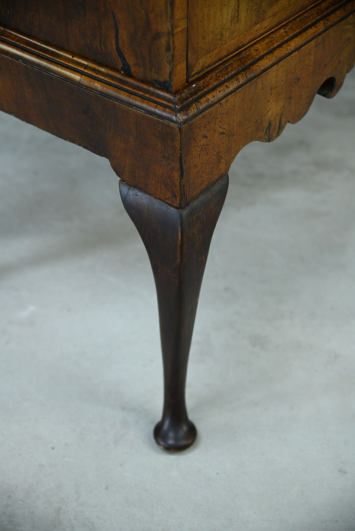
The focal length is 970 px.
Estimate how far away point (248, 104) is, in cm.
104.5
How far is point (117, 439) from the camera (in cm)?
131.7
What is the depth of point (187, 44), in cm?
93.7
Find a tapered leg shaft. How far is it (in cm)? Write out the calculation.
Location: (175, 289)
Edge pixels: (175, 208), (175, 448)
Apparent size = 448 − 208 = 240 px
Actual size ≈ 27.0 cm
Distance from the camera = focal length × actual size / apparent size = 970 × 27.0 / 240 = 109.1 cm
